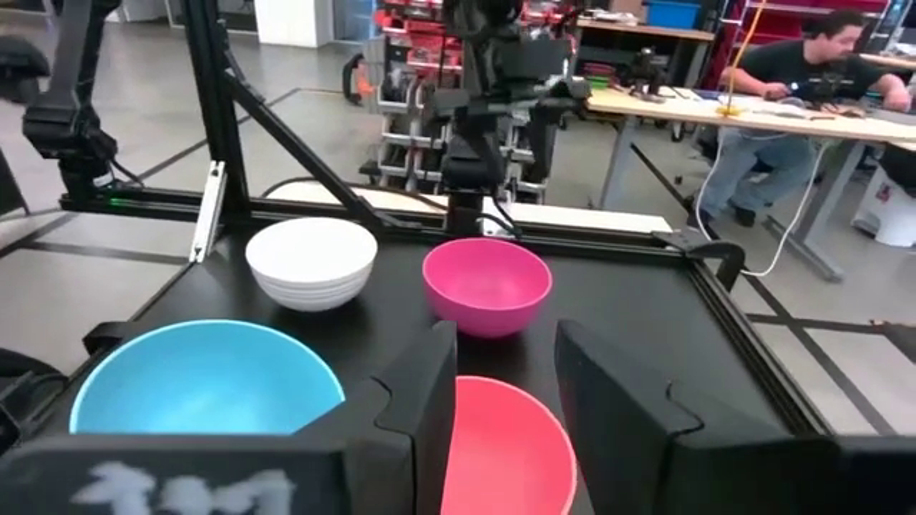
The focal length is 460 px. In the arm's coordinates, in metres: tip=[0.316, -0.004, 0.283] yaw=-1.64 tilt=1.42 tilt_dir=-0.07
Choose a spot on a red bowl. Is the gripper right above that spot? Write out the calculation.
Red bowl: pixel (501, 444)
Where the gripper would land: below the picture
Error right in the picture ≈ 0.040 m
Error up in the picture ≈ 0.173 m
Picture right, in the arm's axes = (cos(yaw), sin(yaw)) = (cos(-1.64), sin(-1.64)) = (-0.069, -0.998)
Picture up, in the arm's axes = (-sin(yaw), cos(yaw)) = (0.998, -0.069)
Move = error right * picture right + error up * picture up = 0.040 * (-0.069, -0.998) + 0.173 * (0.998, -0.069) = (0.170, -0.052) m
Goal = tip + move = (0.316, -0.004) + (0.170, -0.052) = (0.486, -0.056) m
Distance to move = sqrt(0.170^2 + (-0.052)^2) = 0.178 m
Lined up (within 0.02 m)? 0.178 >= 0.02, so no
